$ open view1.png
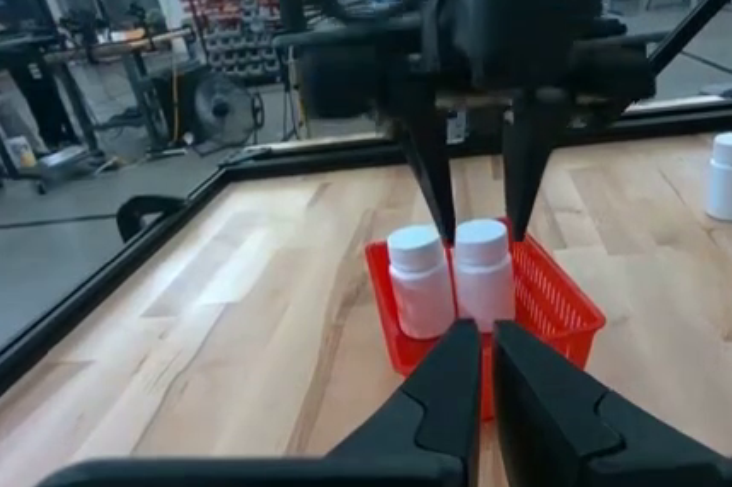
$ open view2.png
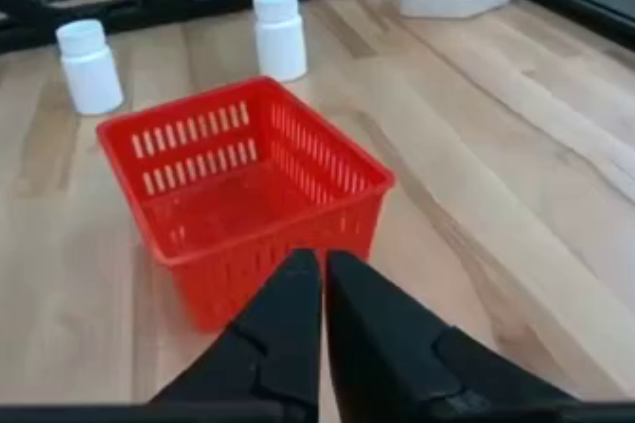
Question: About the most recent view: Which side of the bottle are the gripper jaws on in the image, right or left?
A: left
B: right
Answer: B

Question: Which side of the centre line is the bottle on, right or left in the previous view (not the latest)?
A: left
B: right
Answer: B

